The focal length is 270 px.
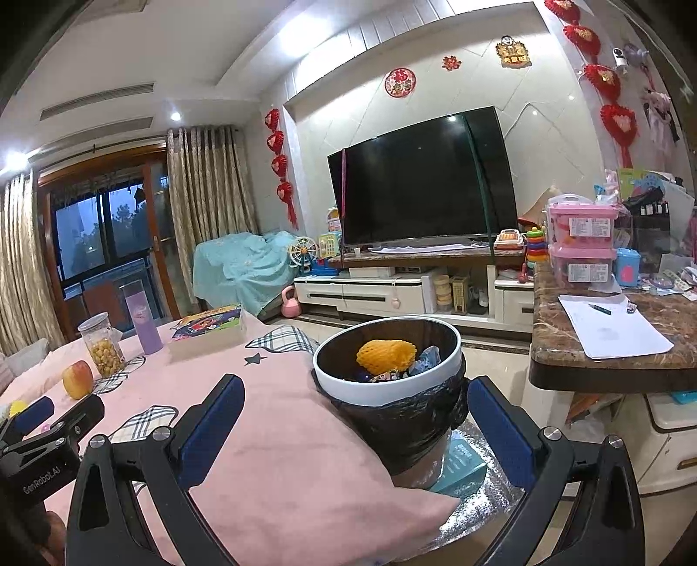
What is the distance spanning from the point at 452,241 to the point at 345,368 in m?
1.254

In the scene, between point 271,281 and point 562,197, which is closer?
point 562,197

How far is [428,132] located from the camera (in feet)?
4.091

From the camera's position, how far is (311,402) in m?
0.305

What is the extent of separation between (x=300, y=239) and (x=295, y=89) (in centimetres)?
143.9

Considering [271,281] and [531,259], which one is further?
[271,281]

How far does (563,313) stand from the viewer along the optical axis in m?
0.416

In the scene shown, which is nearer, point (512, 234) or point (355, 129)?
point (512, 234)

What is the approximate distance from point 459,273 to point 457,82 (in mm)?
1225

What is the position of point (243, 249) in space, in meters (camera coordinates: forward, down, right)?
(2.298, -0.461, -1.020)

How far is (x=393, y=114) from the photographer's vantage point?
1526 millimetres

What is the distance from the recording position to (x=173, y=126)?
193.2cm

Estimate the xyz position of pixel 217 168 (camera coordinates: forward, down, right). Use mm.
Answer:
(2481, -1472, -1542)

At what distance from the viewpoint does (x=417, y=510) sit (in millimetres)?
164

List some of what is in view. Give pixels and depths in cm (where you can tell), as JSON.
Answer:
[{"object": "orange foam fruit net", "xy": [385, 355]}, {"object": "white-rimmed bin", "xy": [387, 394], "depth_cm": 26.4}, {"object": "crumpled wrapper", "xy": [424, 359], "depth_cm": 40.0}, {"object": "marble counter", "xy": [581, 352], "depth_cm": 29.2}]

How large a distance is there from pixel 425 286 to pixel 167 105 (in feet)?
9.087

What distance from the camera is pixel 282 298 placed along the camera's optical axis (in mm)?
2177

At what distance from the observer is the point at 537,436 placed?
2.40 inches
